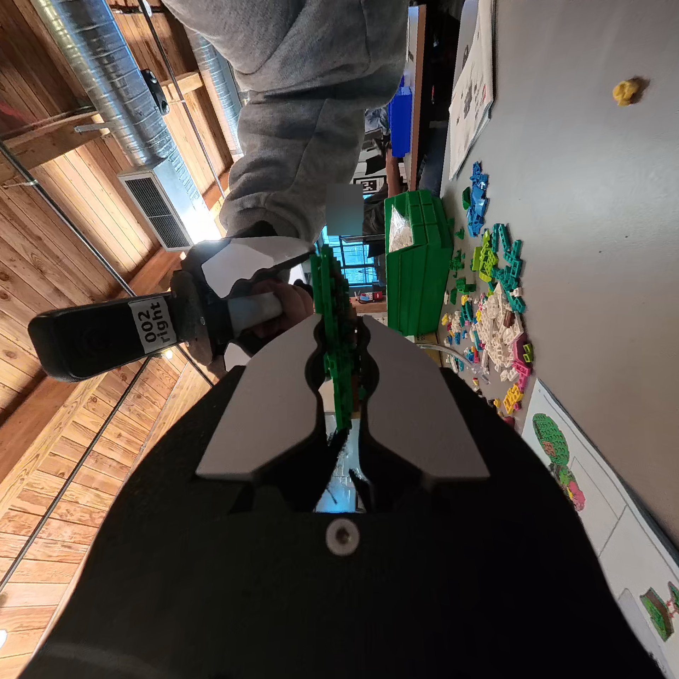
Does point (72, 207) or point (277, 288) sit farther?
point (72, 207)

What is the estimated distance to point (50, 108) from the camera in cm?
226.4

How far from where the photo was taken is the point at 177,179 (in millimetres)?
2438

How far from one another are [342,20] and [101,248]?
132.29 inches

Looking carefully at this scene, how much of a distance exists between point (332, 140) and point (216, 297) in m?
0.188

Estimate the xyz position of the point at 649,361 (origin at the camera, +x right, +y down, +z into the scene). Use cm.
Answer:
(15.8, 1.1, 14.5)

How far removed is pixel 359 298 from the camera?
4014mm

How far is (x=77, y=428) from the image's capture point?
7.881 feet

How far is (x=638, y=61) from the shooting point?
0.483ft

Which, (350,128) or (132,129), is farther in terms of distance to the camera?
(132,129)

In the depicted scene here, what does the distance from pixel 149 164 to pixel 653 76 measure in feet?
9.604

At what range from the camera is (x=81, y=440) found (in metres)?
2.429

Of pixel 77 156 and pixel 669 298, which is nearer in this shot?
pixel 669 298

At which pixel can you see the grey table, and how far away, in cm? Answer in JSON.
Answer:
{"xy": [587, 184], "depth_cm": 18.6}

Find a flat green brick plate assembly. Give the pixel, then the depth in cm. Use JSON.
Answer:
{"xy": [332, 323], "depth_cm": 12.1}

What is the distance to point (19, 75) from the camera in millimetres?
2080

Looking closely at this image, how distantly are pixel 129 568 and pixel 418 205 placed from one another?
0.685 meters

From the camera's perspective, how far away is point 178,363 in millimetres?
3593

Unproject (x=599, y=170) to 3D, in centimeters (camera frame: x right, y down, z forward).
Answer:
(16.0, -10.4, 17.5)
